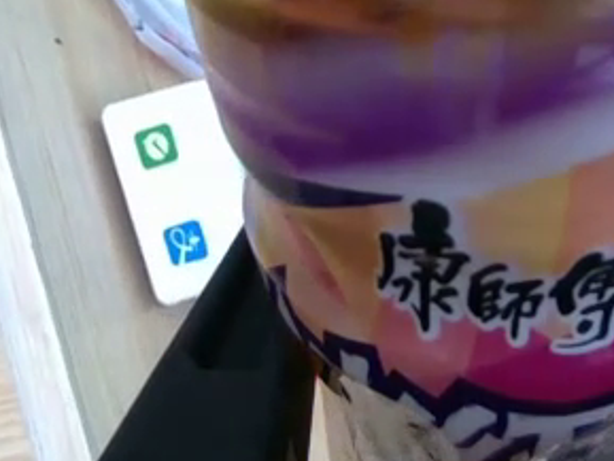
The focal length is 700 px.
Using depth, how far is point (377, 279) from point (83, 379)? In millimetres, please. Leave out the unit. 238
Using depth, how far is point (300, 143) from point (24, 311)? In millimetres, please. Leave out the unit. 235
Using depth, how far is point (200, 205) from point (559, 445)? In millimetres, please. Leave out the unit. 270
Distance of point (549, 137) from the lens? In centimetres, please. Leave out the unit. 5.6
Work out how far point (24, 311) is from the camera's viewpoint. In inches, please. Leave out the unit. 10.9
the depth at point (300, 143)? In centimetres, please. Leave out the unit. 6.6
